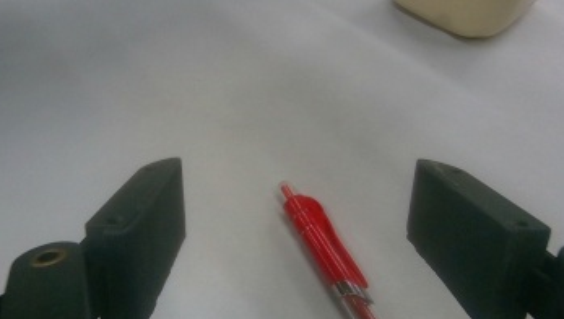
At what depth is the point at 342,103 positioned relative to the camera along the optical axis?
0.211m

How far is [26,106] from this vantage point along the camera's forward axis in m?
0.214

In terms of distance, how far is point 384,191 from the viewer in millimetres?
179

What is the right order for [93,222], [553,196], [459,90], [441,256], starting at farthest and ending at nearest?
[459,90], [553,196], [441,256], [93,222]

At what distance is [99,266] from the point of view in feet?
0.208

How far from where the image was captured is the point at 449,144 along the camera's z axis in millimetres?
194

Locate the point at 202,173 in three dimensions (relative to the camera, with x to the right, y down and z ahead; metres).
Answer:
(-0.042, 0.007, 0.186)

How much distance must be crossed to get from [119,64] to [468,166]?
0.732 ft

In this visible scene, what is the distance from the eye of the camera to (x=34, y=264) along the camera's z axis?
0.059 meters

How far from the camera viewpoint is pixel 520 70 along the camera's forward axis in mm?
224

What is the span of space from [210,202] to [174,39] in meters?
0.135

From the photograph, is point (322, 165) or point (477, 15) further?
point (477, 15)

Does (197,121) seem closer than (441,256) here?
No

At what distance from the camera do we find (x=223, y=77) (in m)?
0.225

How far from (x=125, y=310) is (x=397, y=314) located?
0.117m

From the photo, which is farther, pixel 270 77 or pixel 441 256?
pixel 270 77

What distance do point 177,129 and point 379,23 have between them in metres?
0.159

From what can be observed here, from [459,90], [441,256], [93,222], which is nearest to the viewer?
[93,222]

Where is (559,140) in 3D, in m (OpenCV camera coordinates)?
(0.147, -0.010, 0.194)

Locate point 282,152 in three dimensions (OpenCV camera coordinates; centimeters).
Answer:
(0.0, -0.4, 19.3)

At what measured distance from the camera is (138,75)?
228 millimetres

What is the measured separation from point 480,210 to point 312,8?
0.226 meters

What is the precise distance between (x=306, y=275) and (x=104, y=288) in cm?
10.5
